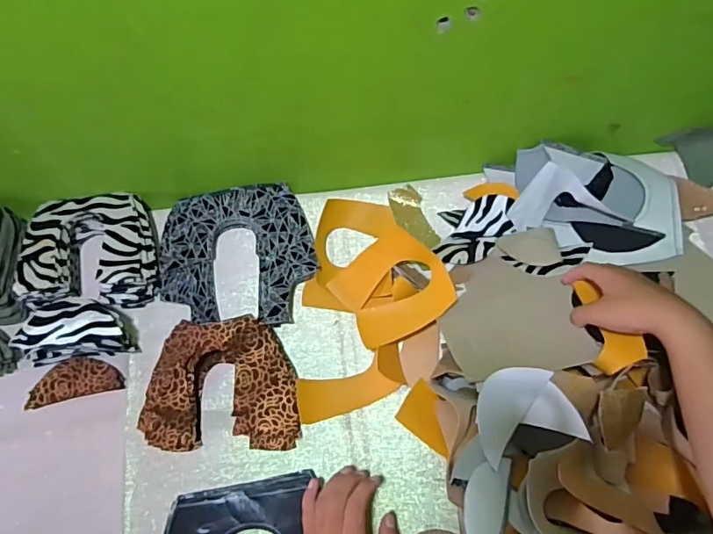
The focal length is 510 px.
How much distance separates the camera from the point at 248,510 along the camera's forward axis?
0.537m

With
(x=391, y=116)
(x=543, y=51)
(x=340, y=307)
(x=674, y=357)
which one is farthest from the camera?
(x=340, y=307)

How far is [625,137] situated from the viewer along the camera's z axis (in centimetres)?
65.8

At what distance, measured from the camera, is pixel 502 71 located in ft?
1.706

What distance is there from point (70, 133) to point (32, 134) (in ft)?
0.124

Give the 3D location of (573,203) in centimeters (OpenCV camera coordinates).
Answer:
(27.2, -8.0, 64.2)

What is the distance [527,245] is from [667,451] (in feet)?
0.861

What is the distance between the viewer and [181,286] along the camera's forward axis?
0.643 metres

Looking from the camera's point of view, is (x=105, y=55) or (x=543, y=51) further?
(x=543, y=51)

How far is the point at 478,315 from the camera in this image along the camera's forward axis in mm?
576

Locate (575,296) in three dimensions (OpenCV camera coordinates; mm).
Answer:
(242, 32, 566)

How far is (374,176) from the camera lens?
685mm

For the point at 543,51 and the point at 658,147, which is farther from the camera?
the point at 658,147

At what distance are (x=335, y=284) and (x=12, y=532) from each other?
1.533ft

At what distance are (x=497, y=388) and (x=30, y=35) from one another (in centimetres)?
51.4

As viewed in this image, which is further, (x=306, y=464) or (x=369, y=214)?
(x=369, y=214)

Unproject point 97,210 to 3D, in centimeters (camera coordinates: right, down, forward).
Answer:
(-32.9, -7.2, 65.1)

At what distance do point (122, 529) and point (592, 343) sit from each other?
0.540 metres

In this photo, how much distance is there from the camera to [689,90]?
1.913ft

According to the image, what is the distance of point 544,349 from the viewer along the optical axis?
52.5 cm

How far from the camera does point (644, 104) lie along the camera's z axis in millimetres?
601

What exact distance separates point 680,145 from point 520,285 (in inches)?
11.97

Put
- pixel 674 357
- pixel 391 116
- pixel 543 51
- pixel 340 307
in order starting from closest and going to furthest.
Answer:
pixel 674 357, pixel 543 51, pixel 391 116, pixel 340 307
